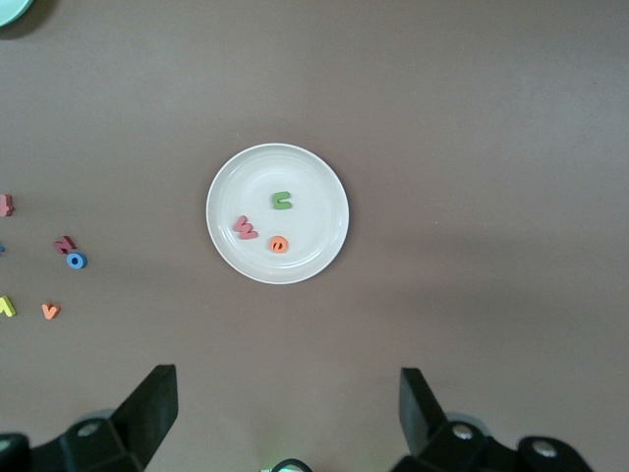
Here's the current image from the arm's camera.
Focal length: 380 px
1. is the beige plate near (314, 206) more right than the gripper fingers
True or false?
true
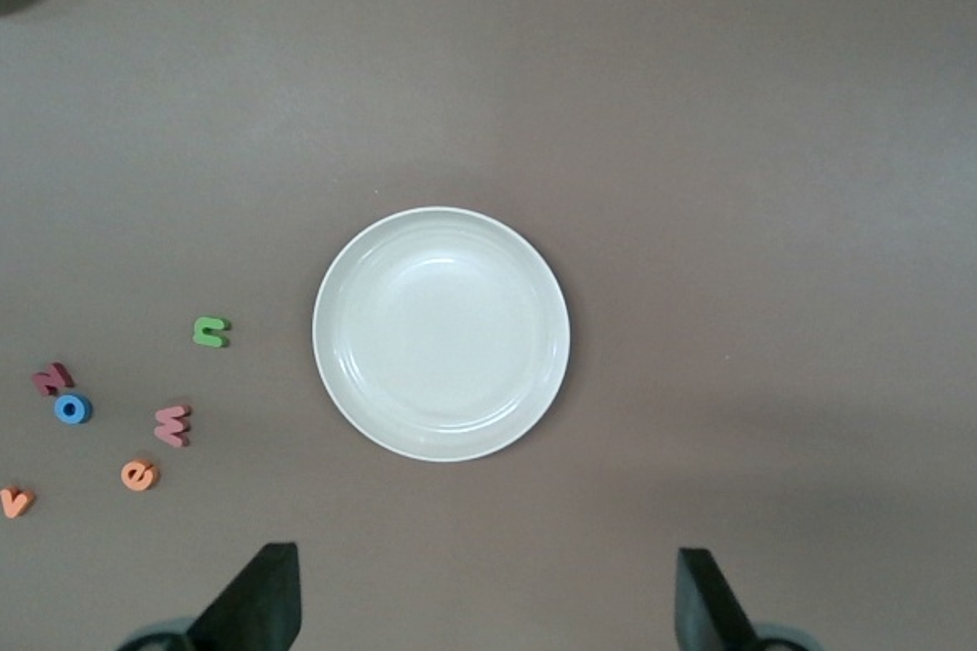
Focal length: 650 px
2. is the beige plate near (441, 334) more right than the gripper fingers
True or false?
false
